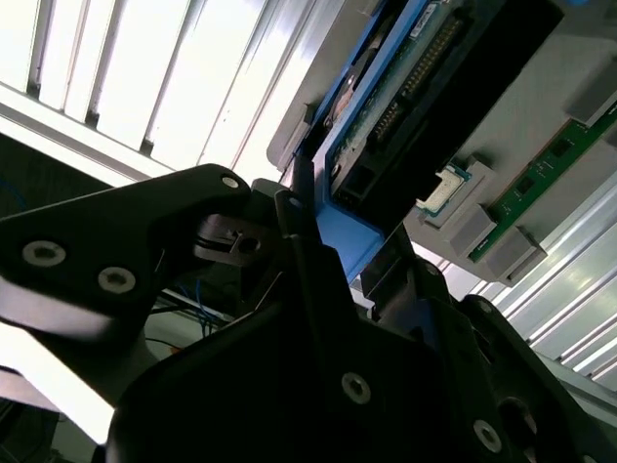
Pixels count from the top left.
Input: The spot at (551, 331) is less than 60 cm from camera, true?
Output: yes
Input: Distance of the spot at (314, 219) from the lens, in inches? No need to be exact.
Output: ~4 in
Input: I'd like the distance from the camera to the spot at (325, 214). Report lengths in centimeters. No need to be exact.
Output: ~12 cm
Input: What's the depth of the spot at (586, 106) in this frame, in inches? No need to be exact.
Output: ~9 in
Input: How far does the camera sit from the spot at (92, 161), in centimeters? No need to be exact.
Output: ~28 cm
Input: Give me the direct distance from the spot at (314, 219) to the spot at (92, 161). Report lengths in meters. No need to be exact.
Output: ~0.23 m
